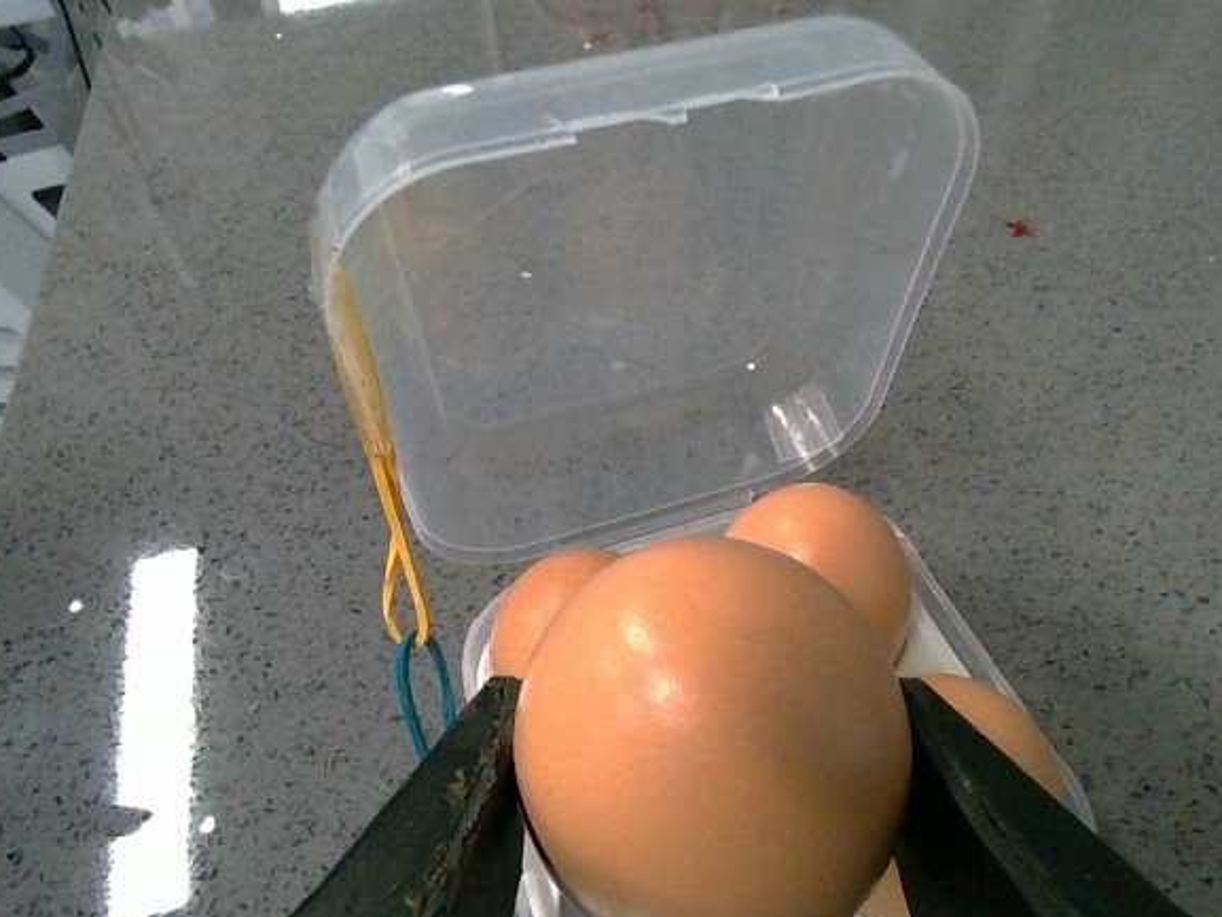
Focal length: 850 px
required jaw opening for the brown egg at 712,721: 39 mm.
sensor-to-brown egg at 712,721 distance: 74 mm.
